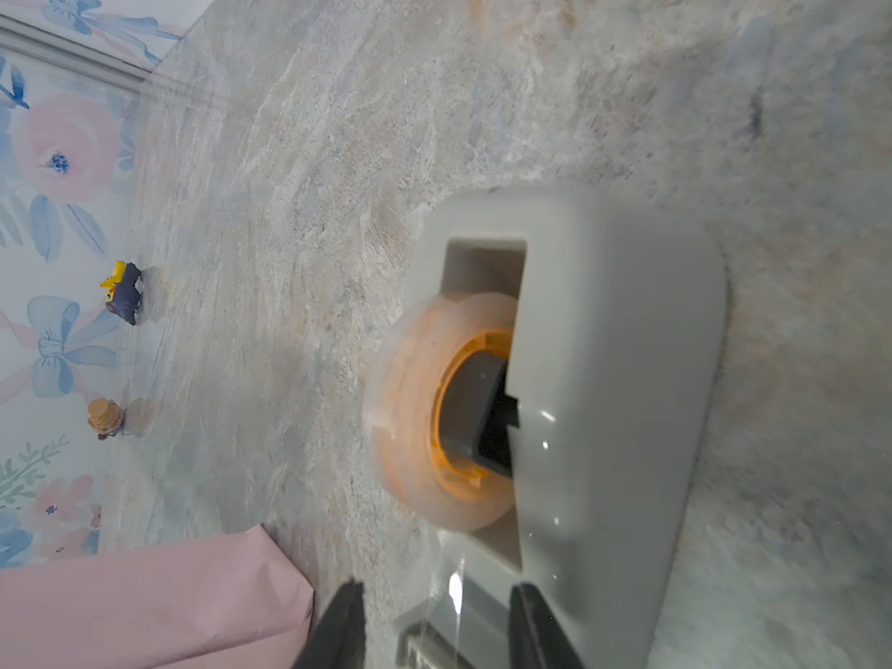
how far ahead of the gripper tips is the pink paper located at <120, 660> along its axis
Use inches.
approx. 2.1 in
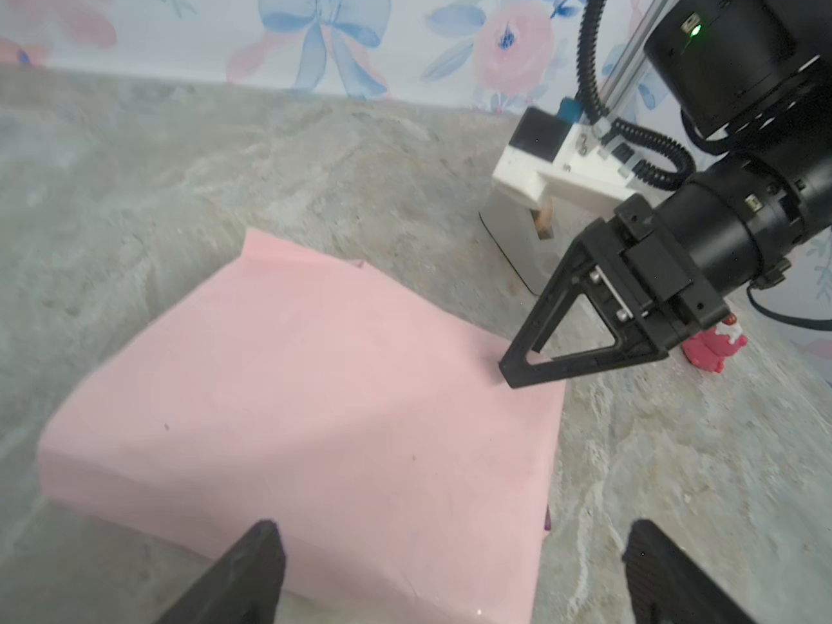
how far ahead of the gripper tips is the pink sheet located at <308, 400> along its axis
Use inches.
approx. 3.7 in
